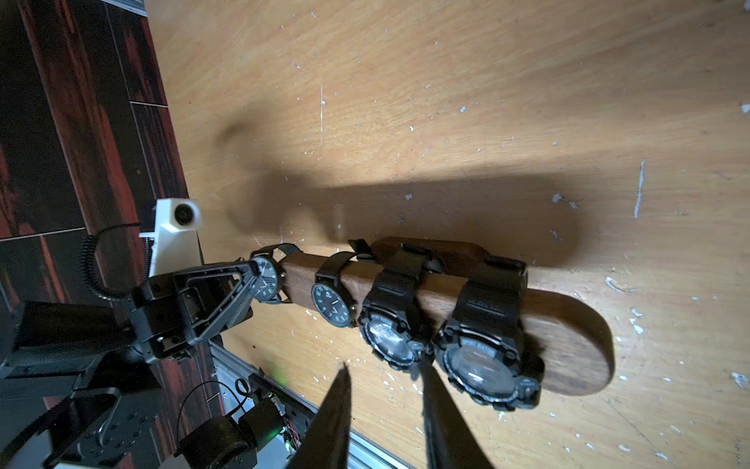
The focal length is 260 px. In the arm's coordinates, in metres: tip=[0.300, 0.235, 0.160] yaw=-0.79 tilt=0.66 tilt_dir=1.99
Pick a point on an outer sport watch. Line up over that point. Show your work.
Outer sport watch: at (485, 362)
Going straight down, the gripper lands at: (381, 382)
Offset right in the image ≈ 0.023 m
Offset up in the image ≈ -0.015 m, ignoring height (the point only appears above the landing spot because of the viewpoint)
Image right, in the arm's axes = (cos(yaw), sin(yaw)) = (cos(-0.79), sin(-0.79)) = (0.704, -0.710)
Image up, in the arm's axes = (-sin(yaw), cos(yaw)) = (0.710, 0.704)
Move = offset right * image right + offset up * image up = 0.023 * (0.704, -0.710) + (-0.015) * (0.710, 0.704) = (0.006, -0.027) m
Target = tip + move = (0.300, 0.235) + (0.006, -0.027) = (0.306, 0.208) m
Distance to move = sqrt(0.006^2 + (-0.027)^2) = 0.028 m
Already lined up (within 0.02 m)? 0.028 >= 0.02, so no
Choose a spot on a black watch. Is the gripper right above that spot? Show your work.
Black watch: at (334, 301)
Going straight down, the gripper lands at: (381, 382)
Offset right in the image ≈ -0.088 m
Offset up in the image ≈ -0.024 m, ignoring height (the point only appears above the landing spot because of the viewpoint)
Image right, in the arm's axes = (cos(yaw), sin(yaw)) = (cos(-0.79), sin(-0.79)) = (0.704, -0.710)
Image up, in the arm's axes = (-sin(yaw), cos(yaw)) = (0.710, 0.704)
Move = offset right * image right + offset up * image up = -0.088 * (0.704, -0.710) + (-0.024) * (0.710, 0.704) = (-0.079, 0.046) m
Target = tip + move = (0.300, 0.235) + (-0.079, 0.046) = (0.221, 0.281) m
Distance to move = sqrt((-0.079)^2 + 0.046^2) = 0.091 m
Lined up (within 0.02 m)? 0.091 >= 0.02, so no
